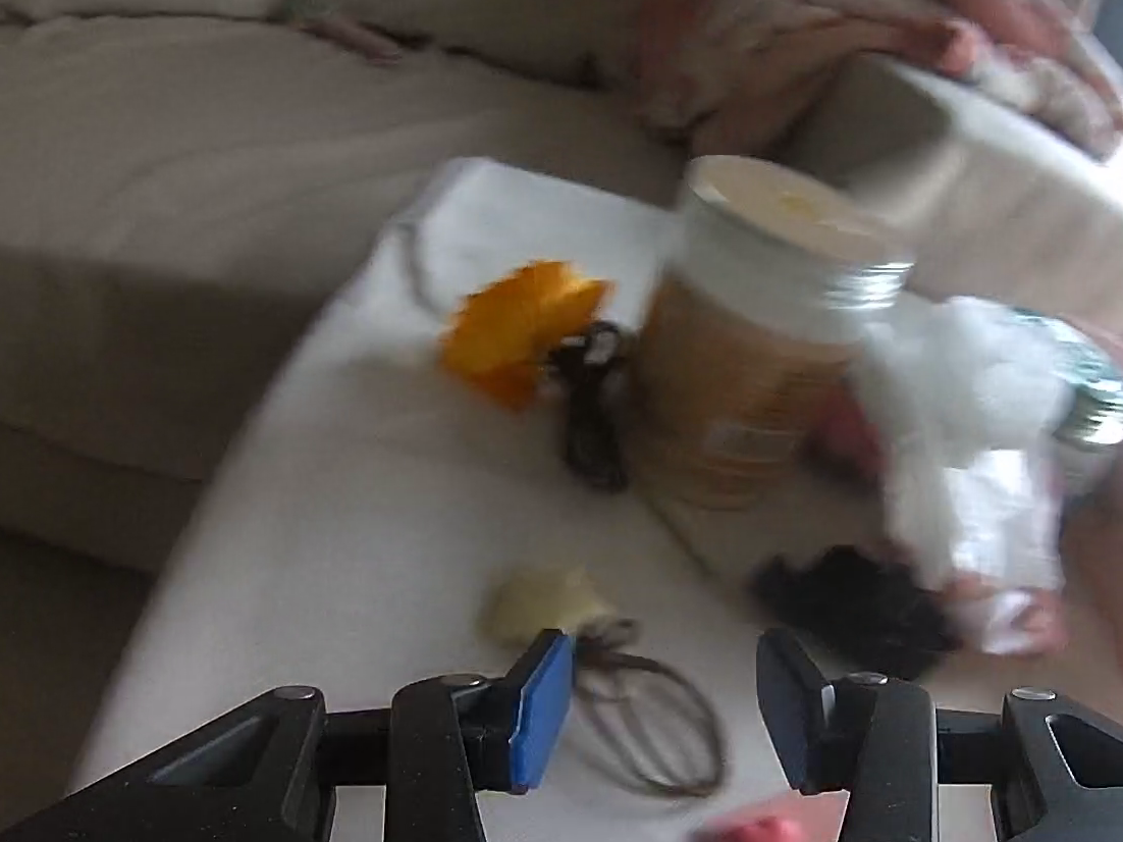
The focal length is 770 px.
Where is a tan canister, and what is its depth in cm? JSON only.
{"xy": [751, 390], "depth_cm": 22.9}
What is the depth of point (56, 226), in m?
0.39
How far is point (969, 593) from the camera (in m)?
0.24
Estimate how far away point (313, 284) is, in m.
0.44
